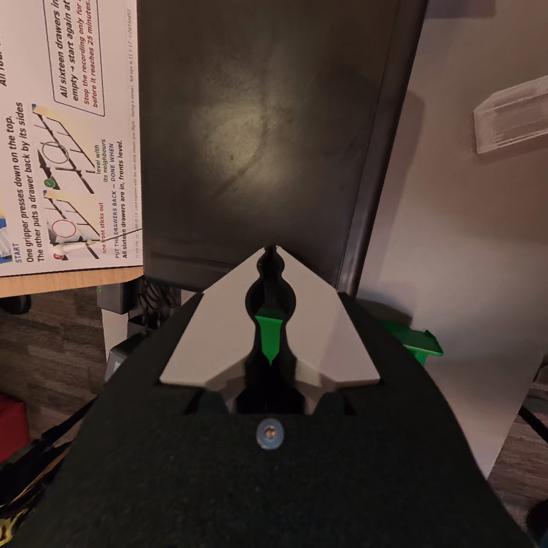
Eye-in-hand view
So how far away from us is pixel (407, 175) in this picture in millimeters? Answer: 312
how far away is pixel (521, 497) from the camera in this shot
I need it in millimeters. Answer: 1067
I'm trying to figure out if pixel (113, 54) or pixel (212, 157) is closer to the camera. Which? Answer: pixel (212, 157)
Tell me the distance between the camera and pixel (495, 489). I need it in millimeters. Answer: 1081
